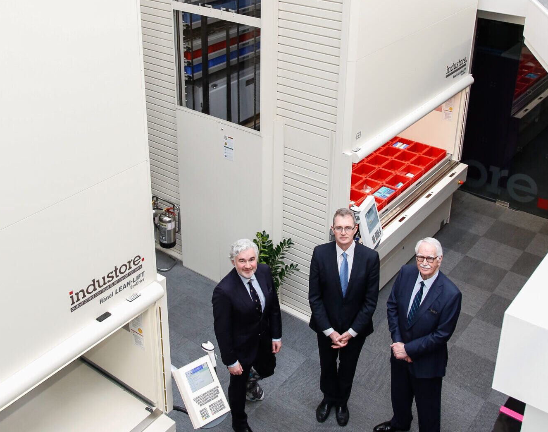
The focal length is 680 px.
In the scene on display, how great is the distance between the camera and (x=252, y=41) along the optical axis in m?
5.22

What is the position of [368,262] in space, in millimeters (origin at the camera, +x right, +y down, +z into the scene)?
(600, 297, 4321)

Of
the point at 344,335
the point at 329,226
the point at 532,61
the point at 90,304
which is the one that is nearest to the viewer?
the point at 90,304

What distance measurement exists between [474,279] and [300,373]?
2.18 metres

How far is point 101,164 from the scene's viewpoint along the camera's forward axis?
2789 millimetres

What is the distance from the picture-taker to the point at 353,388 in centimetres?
518

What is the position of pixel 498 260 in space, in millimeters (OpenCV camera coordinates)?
(2236, 438, 6830)

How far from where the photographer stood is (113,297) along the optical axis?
3112mm

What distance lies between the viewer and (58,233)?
2686mm

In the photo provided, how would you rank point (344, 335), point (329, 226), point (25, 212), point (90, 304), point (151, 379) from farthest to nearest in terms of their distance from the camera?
point (329, 226)
point (344, 335)
point (151, 379)
point (90, 304)
point (25, 212)

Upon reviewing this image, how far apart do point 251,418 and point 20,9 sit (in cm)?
345

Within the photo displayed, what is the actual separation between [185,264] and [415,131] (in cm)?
274

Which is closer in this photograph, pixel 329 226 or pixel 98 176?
pixel 98 176

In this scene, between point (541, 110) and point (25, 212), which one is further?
point (541, 110)

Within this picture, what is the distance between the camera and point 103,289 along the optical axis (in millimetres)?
3035

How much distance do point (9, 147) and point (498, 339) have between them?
4.47 meters

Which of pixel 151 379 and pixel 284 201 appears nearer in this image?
pixel 151 379

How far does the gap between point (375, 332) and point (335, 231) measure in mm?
1798

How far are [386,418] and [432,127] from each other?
10.6 feet

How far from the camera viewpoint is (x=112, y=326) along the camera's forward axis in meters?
3.09

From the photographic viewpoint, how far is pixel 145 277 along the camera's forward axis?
328cm

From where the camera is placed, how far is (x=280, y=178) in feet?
18.3

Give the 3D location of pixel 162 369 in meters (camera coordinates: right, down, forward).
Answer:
(-0.59, 0.81, 3.57)
